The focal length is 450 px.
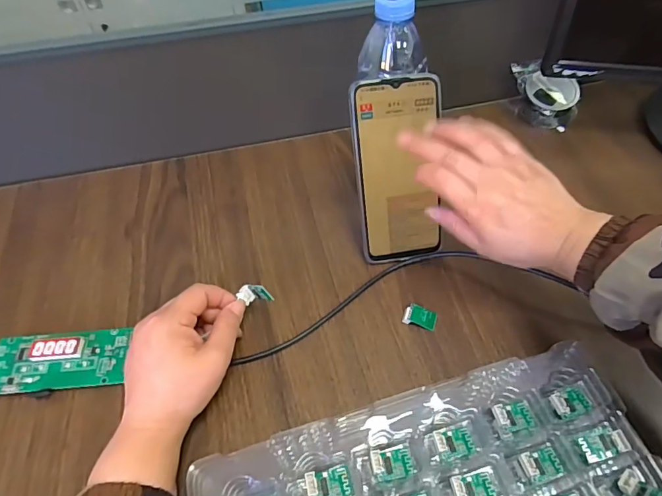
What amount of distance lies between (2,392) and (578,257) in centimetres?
43.4

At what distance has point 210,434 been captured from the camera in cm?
34.0

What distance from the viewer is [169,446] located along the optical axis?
0.30 metres

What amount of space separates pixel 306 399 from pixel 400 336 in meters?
0.09

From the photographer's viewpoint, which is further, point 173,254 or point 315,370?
point 173,254

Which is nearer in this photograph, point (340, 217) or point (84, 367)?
point (84, 367)

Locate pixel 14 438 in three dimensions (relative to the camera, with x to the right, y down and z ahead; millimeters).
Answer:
(-228, 139, 345)

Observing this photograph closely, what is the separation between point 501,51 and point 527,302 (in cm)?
31.6

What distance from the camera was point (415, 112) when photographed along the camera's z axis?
1.218 ft

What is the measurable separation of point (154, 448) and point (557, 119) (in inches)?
21.32

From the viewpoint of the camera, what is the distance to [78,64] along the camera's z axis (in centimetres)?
57.9

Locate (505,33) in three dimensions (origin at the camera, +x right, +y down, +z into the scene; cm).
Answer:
(20.6, -25.1, 51.2)

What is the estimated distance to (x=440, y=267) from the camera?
420 mm

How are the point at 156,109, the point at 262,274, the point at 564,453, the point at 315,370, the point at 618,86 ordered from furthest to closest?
the point at 156,109 → the point at 618,86 → the point at 262,274 → the point at 315,370 → the point at 564,453

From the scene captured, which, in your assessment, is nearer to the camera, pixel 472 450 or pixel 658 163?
pixel 472 450

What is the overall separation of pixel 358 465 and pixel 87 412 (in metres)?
0.21

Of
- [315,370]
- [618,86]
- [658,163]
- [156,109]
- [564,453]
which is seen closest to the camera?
[564,453]

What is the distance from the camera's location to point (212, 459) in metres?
0.28

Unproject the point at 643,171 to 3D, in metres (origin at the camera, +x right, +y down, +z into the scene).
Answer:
(0.352, -0.086, 0.477)

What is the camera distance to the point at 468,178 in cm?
31.7

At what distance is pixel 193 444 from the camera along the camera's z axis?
1.109 ft

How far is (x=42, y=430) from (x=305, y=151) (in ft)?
1.18

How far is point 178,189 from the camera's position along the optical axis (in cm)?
50.0
